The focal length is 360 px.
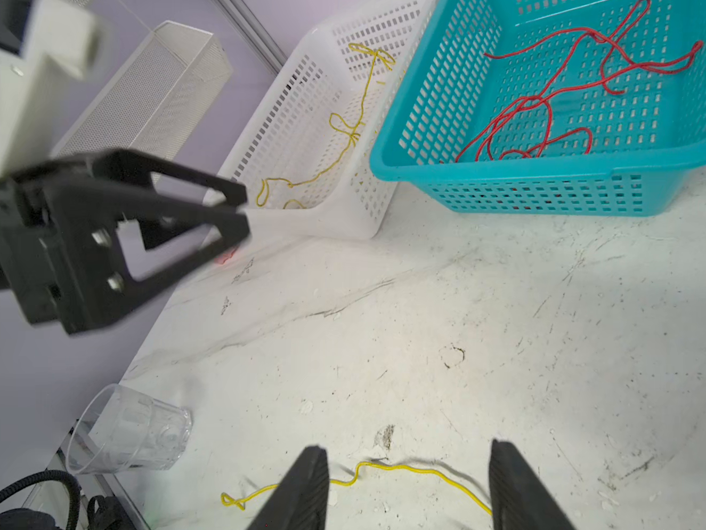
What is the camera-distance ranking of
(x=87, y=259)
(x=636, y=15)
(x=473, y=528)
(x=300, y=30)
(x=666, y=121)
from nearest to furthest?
(x=87, y=259), (x=473, y=528), (x=666, y=121), (x=636, y=15), (x=300, y=30)

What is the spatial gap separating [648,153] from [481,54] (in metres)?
0.304

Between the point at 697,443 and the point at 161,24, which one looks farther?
the point at 161,24

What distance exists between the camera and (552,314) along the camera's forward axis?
270 mm

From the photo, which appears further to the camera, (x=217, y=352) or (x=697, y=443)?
(x=217, y=352)

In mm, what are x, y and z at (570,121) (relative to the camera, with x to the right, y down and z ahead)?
(223, -138, 336)

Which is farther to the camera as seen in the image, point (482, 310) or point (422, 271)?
point (422, 271)

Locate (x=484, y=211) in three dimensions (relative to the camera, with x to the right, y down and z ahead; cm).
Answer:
(13.3, -5.0, 34.5)

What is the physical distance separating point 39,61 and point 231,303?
398 millimetres

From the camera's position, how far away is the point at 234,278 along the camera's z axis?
0.585 metres

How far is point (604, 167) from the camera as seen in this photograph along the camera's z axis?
0.189 m

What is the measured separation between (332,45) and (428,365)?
0.517m

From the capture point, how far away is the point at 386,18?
0.522m

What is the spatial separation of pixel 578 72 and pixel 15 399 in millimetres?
860

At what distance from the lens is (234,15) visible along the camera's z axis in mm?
734

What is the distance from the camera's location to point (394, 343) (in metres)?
0.352

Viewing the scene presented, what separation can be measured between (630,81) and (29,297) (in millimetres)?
470

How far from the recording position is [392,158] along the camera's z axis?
0.333 metres

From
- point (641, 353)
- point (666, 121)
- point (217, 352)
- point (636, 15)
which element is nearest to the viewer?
point (641, 353)

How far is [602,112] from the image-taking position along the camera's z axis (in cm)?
31.7

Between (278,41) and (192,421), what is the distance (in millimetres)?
688

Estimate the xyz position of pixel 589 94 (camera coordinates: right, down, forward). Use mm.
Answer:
(244, -165, 334)

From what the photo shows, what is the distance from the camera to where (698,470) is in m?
0.184
